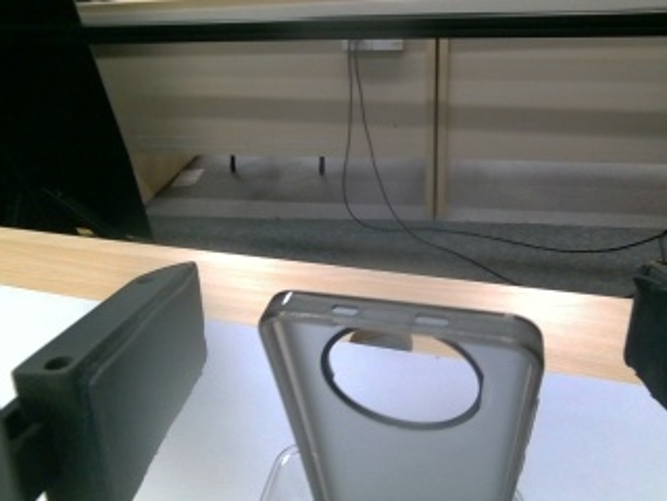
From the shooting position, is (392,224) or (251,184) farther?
(251,184)

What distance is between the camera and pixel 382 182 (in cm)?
186.8

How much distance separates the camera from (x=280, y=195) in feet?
6.252

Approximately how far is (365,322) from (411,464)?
0.261 feet

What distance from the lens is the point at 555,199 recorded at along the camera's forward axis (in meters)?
1.636

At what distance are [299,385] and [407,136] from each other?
4.402 feet

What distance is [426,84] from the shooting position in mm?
1290

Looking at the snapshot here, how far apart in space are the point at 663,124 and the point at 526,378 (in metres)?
1.430

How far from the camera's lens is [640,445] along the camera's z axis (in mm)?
241

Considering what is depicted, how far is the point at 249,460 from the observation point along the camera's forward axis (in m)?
0.270

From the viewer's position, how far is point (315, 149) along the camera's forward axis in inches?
59.54

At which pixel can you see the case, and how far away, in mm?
[403,428], 158 mm

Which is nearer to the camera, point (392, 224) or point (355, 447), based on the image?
point (355, 447)

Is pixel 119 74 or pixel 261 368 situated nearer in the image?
pixel 261 368

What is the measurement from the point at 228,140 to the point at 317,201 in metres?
0.431

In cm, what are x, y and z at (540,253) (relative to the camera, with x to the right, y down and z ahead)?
(67.9, 1.0, 142.9)

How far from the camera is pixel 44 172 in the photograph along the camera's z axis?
138.7 cm

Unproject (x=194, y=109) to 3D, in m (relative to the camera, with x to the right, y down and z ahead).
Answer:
(-0.451, -0.462, 1.526)
